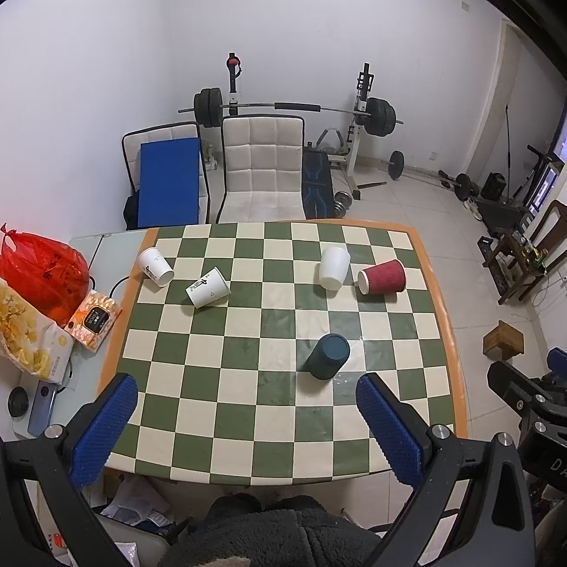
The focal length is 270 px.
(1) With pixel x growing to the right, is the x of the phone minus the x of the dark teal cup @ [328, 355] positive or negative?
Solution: negative
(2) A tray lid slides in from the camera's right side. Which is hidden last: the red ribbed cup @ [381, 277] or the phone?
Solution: the phone
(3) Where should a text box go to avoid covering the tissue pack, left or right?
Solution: right
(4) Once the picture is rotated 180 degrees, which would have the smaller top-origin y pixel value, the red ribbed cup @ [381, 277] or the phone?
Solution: the phone
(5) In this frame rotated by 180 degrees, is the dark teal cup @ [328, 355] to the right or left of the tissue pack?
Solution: left
